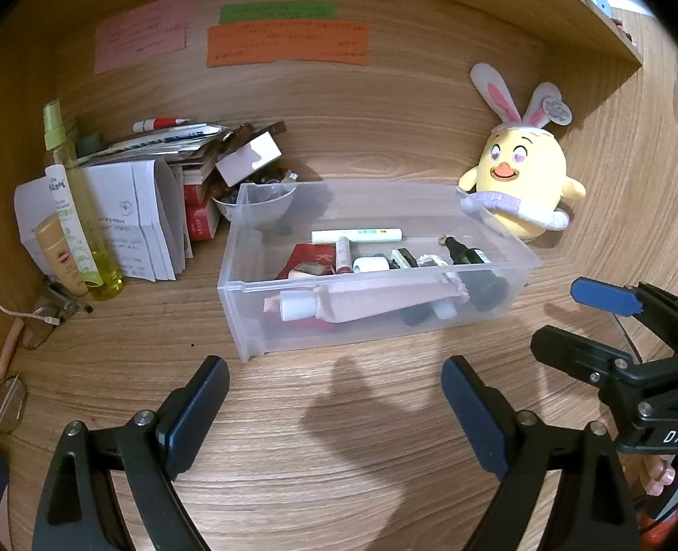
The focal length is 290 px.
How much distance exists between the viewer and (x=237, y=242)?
19.6cm

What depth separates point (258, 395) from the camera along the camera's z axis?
0.602ft

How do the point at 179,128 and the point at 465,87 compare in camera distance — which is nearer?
the point at 179,128

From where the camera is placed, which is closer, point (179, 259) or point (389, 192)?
point (179, 259)

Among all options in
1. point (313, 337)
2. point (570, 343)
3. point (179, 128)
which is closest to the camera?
point (570, 343)

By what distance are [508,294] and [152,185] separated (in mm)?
333

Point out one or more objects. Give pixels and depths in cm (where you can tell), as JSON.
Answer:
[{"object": "yellow spray bottle", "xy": [82, 204]}, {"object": "pale green-white tube", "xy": [357, 235], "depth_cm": 32.3}, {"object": "long pink tube", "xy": [373, 301], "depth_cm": 19.4}, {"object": "clear plastic bin", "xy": [498, 267]}]

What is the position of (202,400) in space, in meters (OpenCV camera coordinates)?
(-0.046, 0.042, 0.082)

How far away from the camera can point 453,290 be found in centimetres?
20.4

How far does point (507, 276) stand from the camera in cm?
20.8

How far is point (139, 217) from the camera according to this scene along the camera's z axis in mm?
215

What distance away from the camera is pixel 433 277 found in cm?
18.7

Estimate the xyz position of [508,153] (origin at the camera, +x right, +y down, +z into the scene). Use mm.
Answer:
(238, -172, 321)

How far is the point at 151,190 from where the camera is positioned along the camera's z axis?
0.202m

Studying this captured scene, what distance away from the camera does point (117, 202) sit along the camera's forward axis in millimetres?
204

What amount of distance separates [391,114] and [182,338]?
1.260 ft

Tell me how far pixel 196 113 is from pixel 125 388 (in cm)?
33.6

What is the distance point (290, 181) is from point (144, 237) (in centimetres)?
18.4
